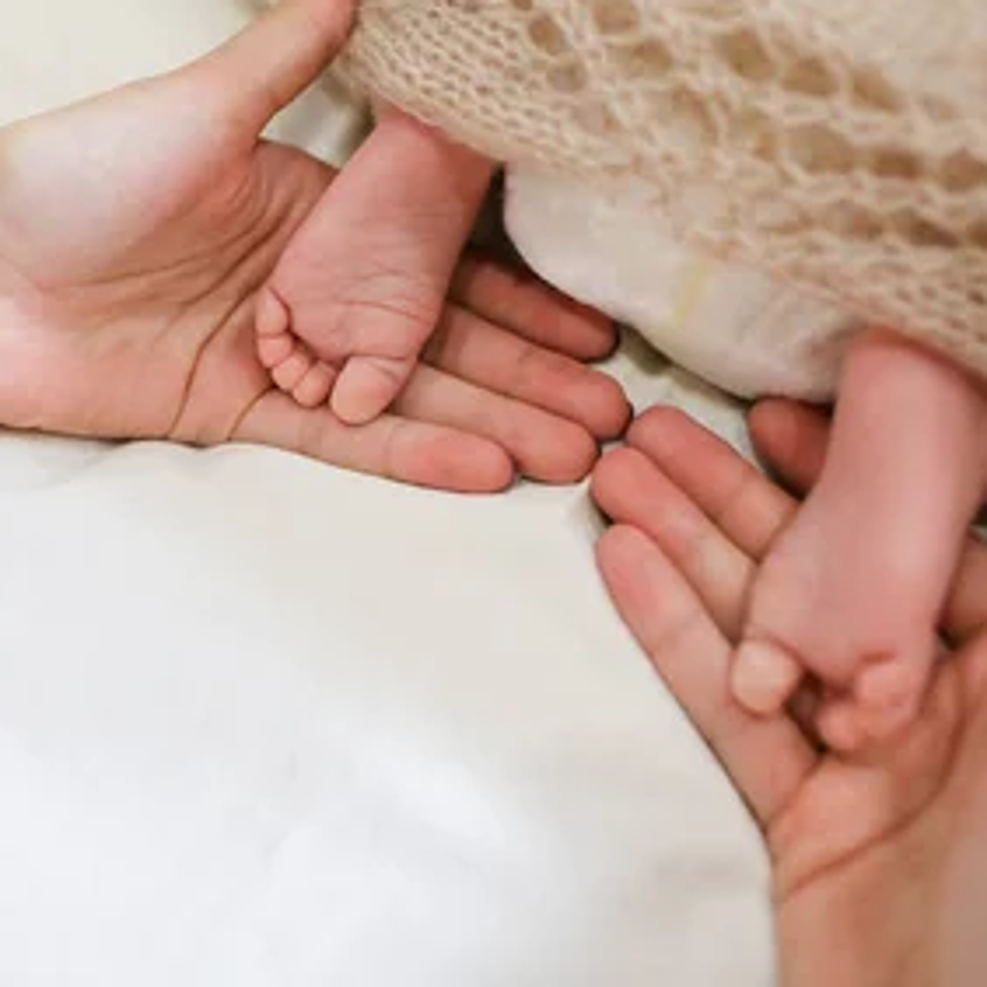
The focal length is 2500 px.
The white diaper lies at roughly 54.3 cm from the camera.
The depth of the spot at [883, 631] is 48.6 cm.
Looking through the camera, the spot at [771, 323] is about 53.3 cm away.
